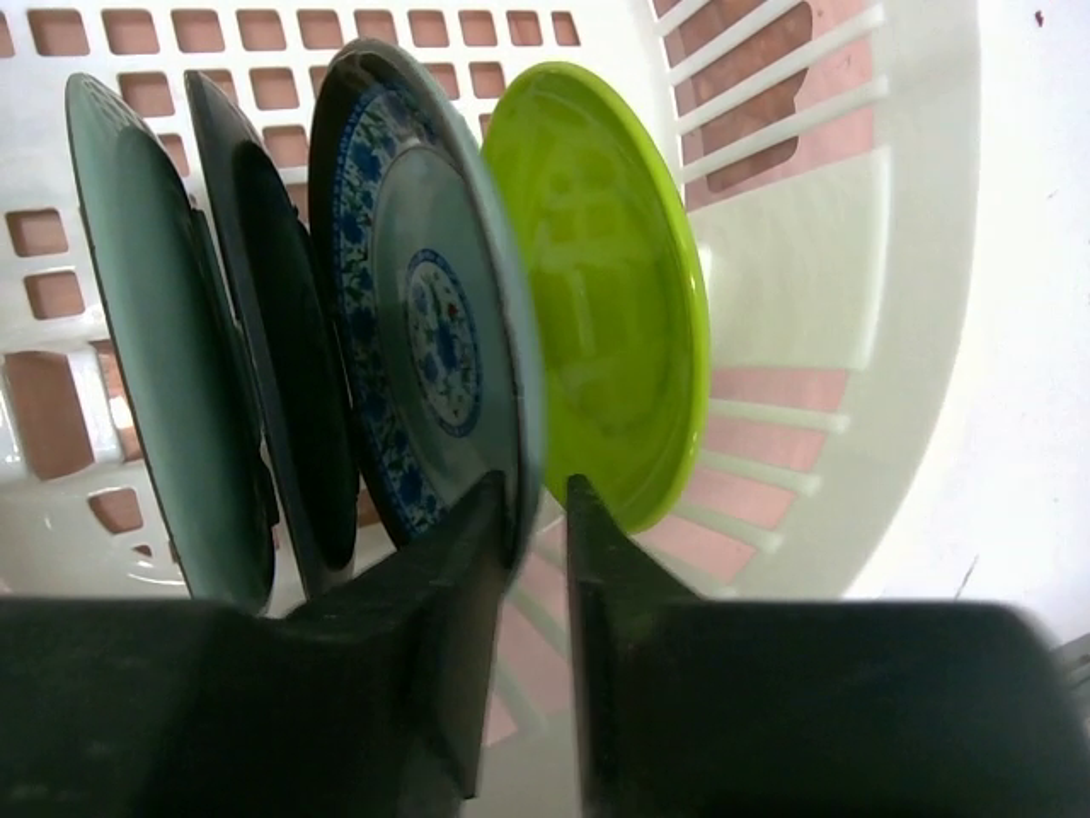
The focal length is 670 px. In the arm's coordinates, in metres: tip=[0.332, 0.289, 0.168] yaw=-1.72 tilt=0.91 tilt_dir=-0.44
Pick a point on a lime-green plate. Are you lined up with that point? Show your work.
Lime-green plate: pixel (596, 212)
Where the gripper would land if lowered vertically: (427, 444)
Error right in the picture: about 0.034 m
Error up in the picture: about 0.077 m
Picture right, in the arm's axes = (cos(yaw), sin(yaw)) = (cos(-1.72), sin(-1.72)) = (-0.149, -0.989)
Picture up, in the arm's axes = (-sin(yaw), cos(yaw)) = (0.989, -0.149)
Move = error right * picture right + error up * picture up = 0.034 * (-0.149, -0.989) + 0.077 * (0.989, -0.149) = (0.071, -0.045) m
New position = tip + move = (0.332, 0.289) + (0.071, -0.045) = (0.403, 0.244) m
Length of the move = sqrt(0.071^2 + (-0.045)^2) = 0.084 m
Lined up (within 0.02 m)? 0.084 >= 0.02, so no
